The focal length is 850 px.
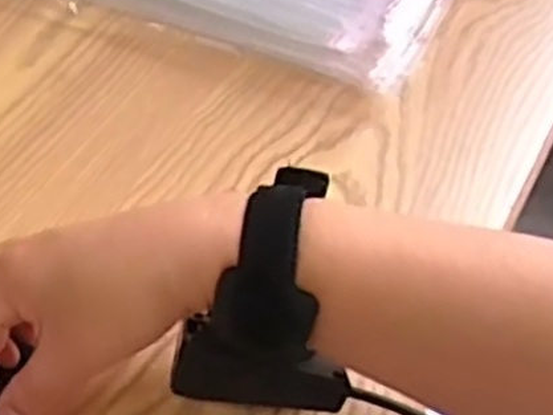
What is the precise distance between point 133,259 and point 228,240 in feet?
0.122

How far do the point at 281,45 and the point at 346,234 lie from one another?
210 millimetres

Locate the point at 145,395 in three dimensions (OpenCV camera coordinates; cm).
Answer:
(-5.9, 8.2, 38.3)

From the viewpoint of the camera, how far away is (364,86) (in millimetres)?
487

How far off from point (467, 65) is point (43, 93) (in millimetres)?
250

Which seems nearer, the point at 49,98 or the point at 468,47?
the point at 49,98

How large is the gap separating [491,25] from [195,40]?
18.3cm

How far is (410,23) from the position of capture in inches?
20.57

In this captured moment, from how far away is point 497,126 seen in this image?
0.503 m

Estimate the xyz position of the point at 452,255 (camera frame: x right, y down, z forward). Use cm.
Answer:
(5.8, 1.5, 31.8)

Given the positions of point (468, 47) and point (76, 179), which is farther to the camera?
point (468, 47)

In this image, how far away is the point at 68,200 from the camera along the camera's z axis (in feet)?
1.429

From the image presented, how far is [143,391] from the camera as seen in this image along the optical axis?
1.260 feet

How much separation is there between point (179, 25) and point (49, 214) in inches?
6.00

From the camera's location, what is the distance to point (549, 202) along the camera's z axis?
1.617 meters

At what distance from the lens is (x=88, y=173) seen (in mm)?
446

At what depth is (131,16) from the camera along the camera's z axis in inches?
20.13

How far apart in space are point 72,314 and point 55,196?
0.127 metres

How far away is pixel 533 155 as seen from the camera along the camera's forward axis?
1.622 ft

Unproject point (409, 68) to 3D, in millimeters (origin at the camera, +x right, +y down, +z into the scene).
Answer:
(74, -82, 515)
